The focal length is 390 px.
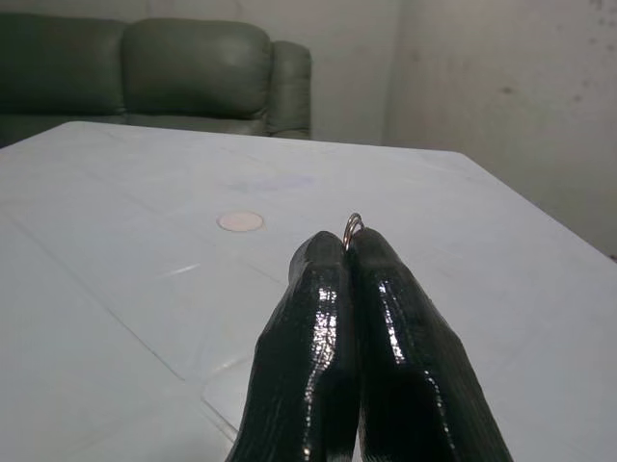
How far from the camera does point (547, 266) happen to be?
0.37 metres

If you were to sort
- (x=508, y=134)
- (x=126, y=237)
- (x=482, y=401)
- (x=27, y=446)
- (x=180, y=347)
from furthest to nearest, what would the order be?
(x=508, y=134) → (x=126, y=237) → (x=180, y=347) → (x=27, y=446) → (x=482, y=401)

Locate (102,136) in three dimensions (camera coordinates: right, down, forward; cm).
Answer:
(-44.2, -19.3, 84.2)

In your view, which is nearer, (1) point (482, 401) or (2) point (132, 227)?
(1) point (482, 401)

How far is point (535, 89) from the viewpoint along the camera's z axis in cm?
74.6

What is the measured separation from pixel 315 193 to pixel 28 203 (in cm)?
32.0

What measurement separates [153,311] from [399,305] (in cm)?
24.6

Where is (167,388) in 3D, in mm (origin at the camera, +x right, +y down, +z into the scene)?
(-78, 91, 216)

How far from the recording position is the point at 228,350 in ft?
0.80

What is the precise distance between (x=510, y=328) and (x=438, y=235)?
149 mm

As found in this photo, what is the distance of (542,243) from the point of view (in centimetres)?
41.7

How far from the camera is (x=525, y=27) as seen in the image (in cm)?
76.6

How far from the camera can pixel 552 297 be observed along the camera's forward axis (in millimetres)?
322

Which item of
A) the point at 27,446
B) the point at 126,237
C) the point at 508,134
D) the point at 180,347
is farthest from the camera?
the point at 508,134

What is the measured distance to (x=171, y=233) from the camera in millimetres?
378

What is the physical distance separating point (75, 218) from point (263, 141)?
515 mm

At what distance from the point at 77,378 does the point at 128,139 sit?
723 millimetres

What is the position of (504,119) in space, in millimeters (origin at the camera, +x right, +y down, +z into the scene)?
(407, -218, 801)

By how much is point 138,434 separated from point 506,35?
931mm

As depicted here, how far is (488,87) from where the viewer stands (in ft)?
2.79

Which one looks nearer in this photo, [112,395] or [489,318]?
[112,395]

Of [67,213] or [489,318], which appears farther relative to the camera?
[67,213]

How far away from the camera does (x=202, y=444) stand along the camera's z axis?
0.19m
